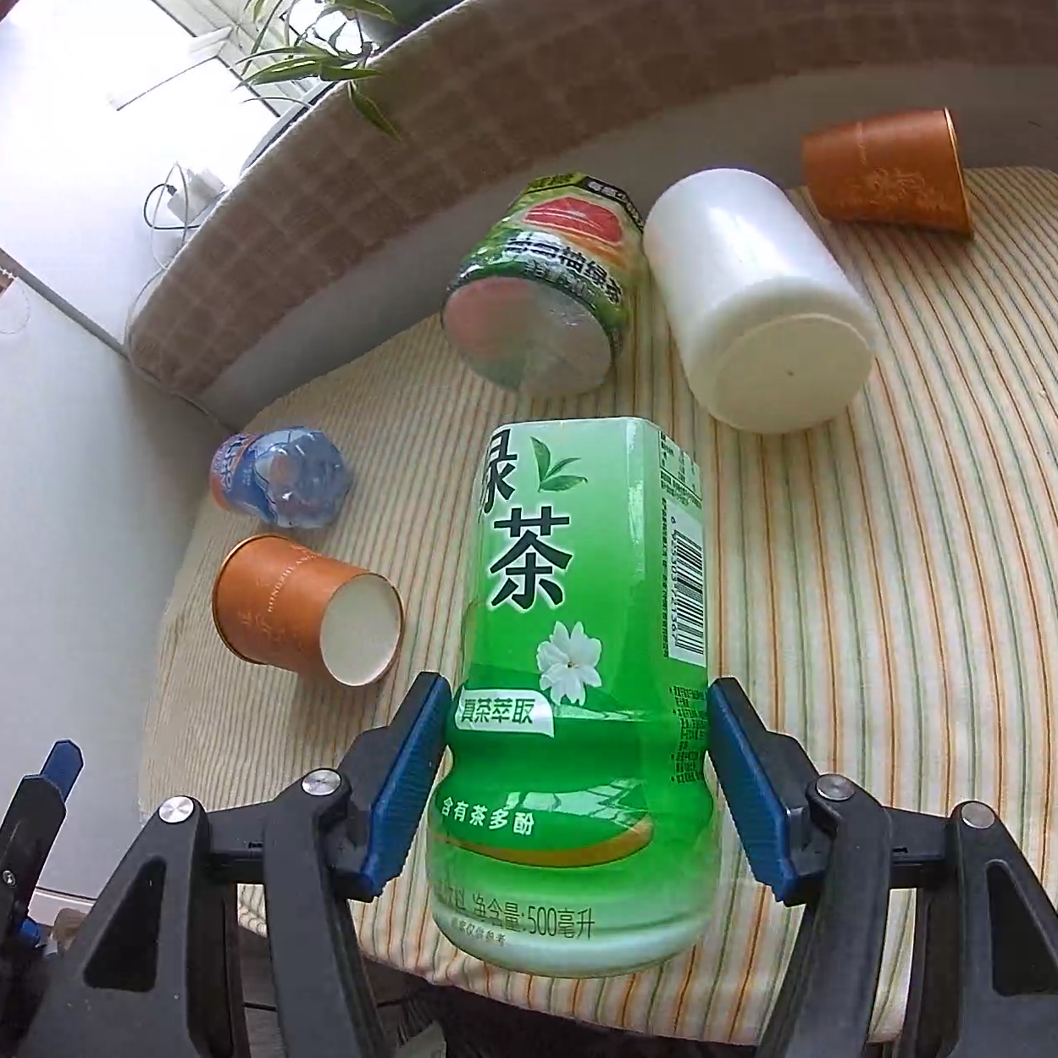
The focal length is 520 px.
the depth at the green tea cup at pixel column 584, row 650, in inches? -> Depth: 4 inches.
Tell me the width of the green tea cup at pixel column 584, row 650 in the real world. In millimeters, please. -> Maybe 51 millimeters.
